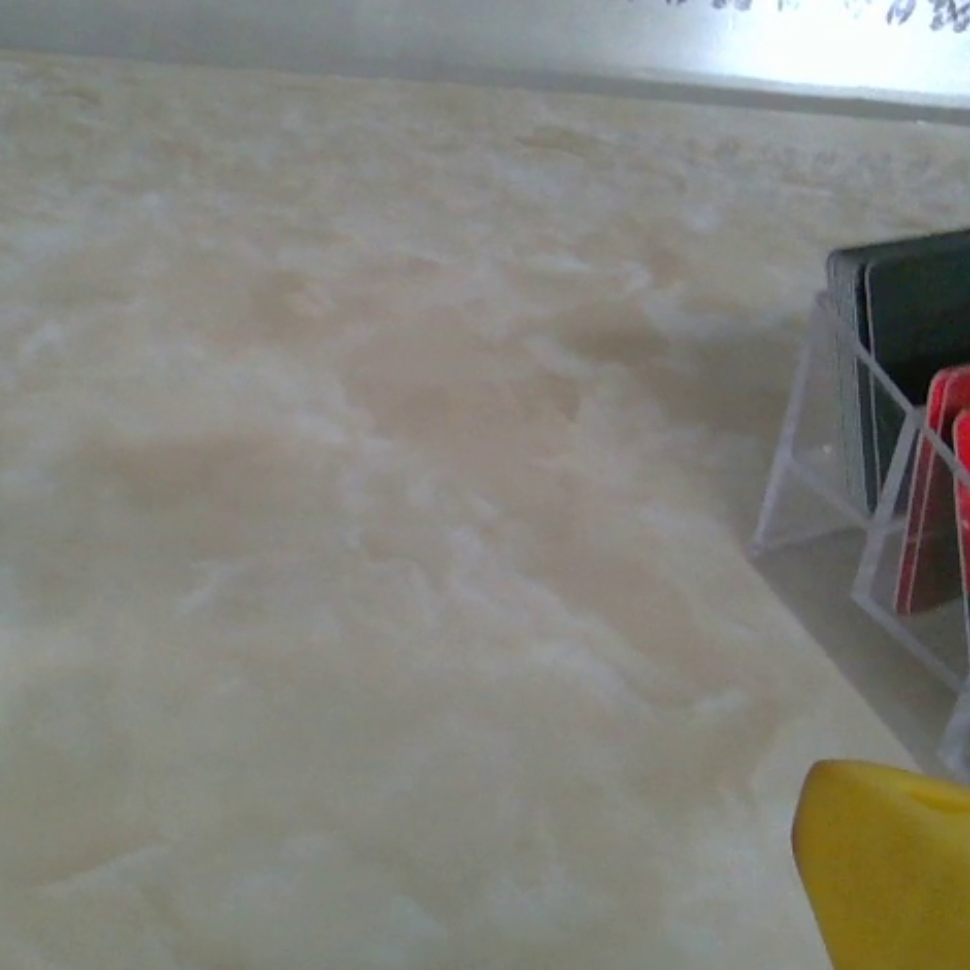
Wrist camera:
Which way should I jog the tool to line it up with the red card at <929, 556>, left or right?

Should be right.

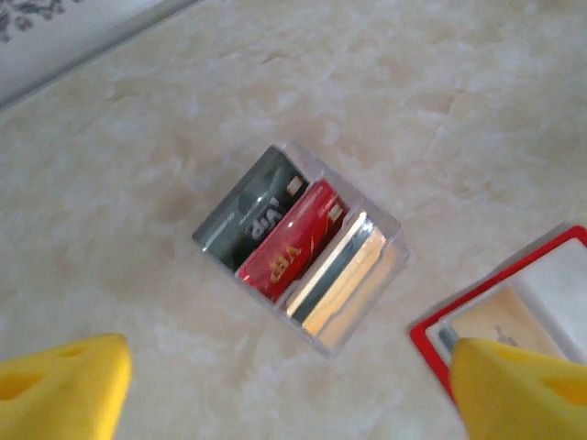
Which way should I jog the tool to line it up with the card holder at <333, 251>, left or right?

Should be right.

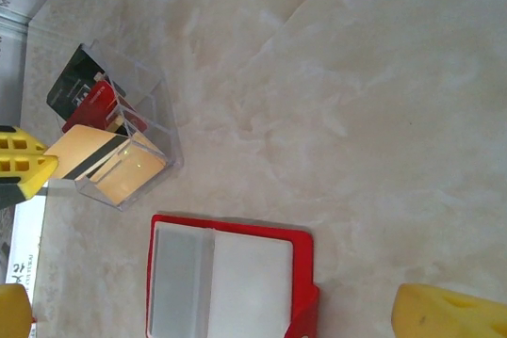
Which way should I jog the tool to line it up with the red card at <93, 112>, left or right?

Should be left.

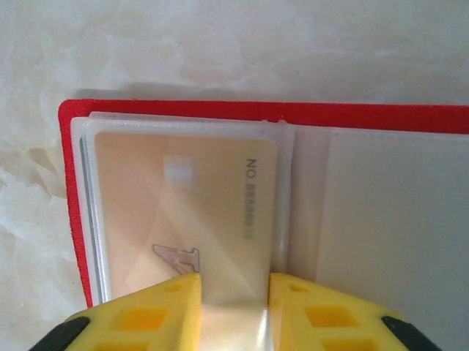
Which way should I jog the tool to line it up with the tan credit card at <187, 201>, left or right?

Should be left.

